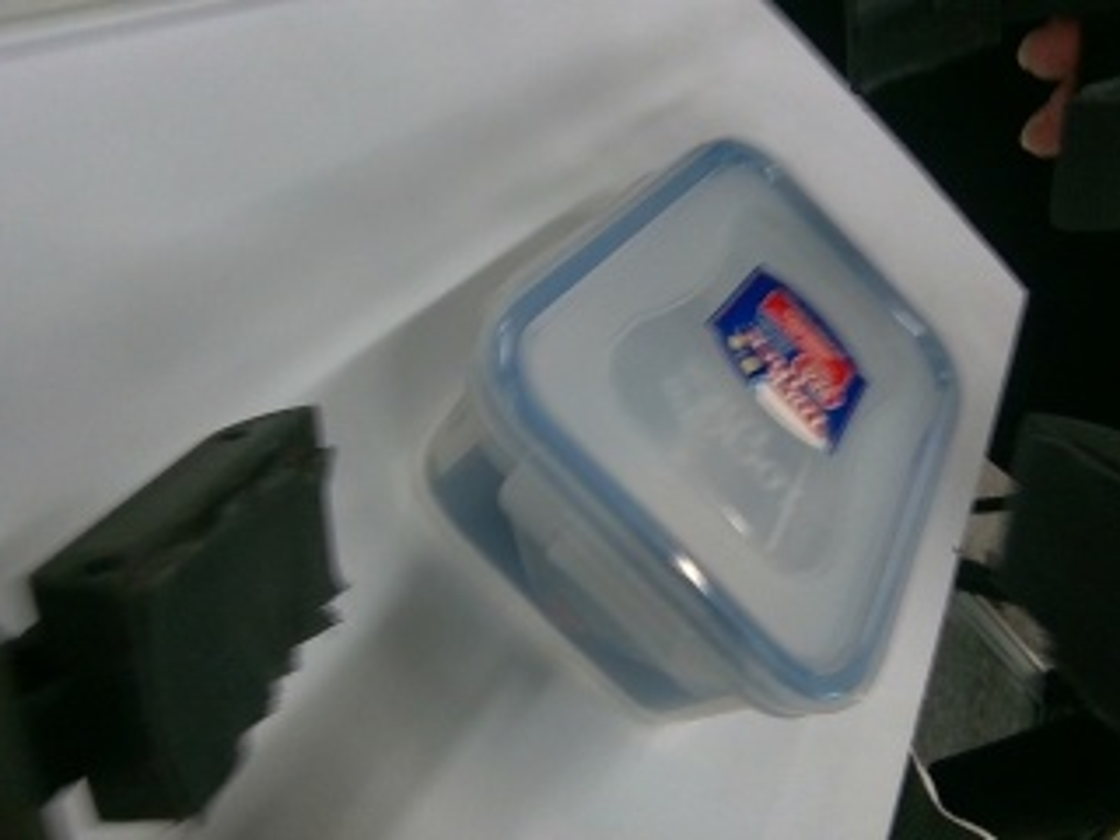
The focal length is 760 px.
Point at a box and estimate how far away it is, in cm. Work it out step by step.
Position in the image: (691, 446)
Opposite edges: (537, 270), (891, 623)
Size in pixels = √((891 − 537)² + (623 − 270)²) = 500 px
Real size ≈ 9.2 cm
Distance = focal length × real size / size in pixels = 760 × 9.2 / 500 = 14.0 cm
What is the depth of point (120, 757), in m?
0.063
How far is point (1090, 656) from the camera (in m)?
0.076
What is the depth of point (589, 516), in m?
0.120
